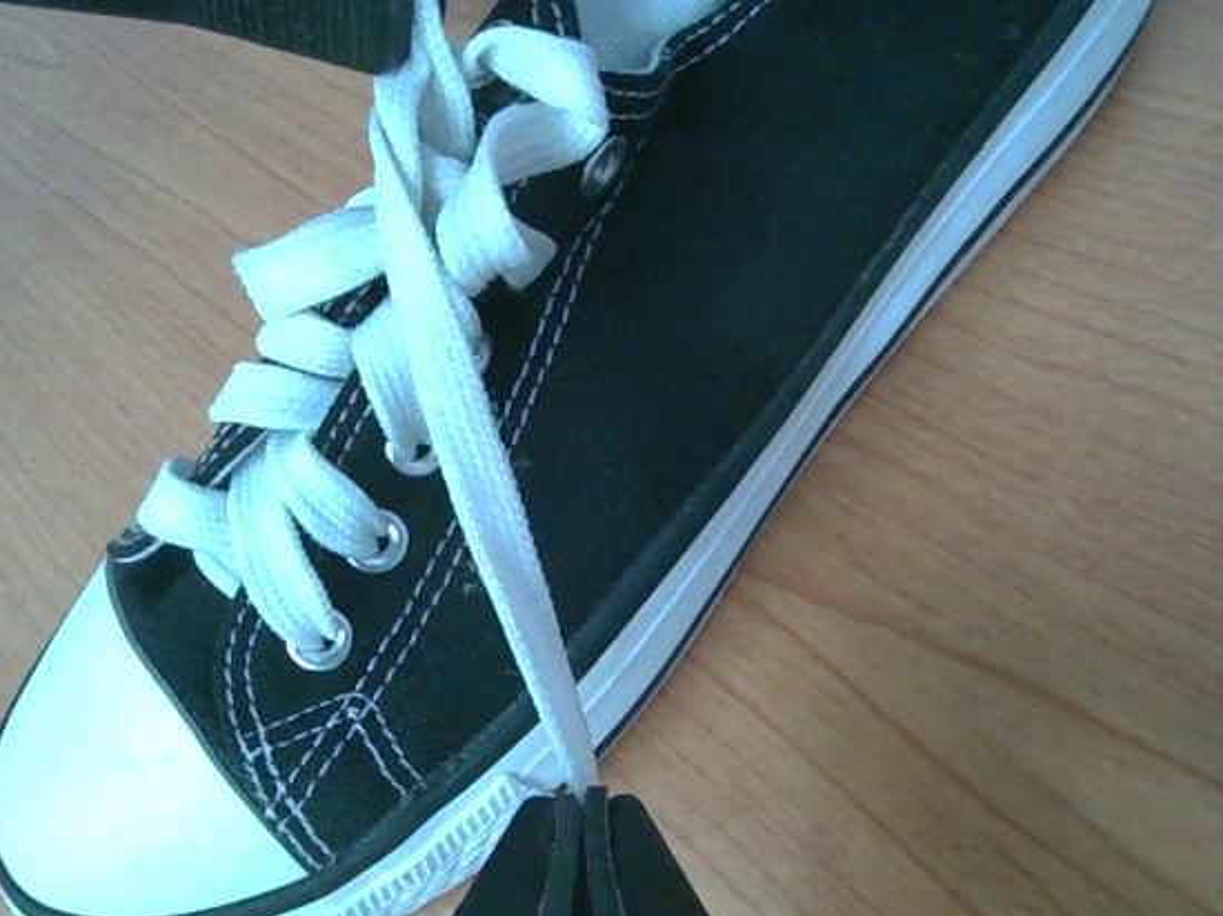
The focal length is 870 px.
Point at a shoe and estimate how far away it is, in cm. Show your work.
Position in the image: (650, 227)
Edge pixels: (283, 238), (731, 571)
Size in the image = √((731 − 283)² + (571 − 238)²) = 558 px
True size ≈ 8.3 cm
Distance = focal length × true size / size in the image = 870 × 8.3 / 558 = 12.9 cm
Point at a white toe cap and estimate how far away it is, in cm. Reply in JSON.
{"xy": [116, 821], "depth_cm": 13.5}
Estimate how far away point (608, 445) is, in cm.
13.1
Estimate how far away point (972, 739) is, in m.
0.126
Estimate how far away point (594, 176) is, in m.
0.127
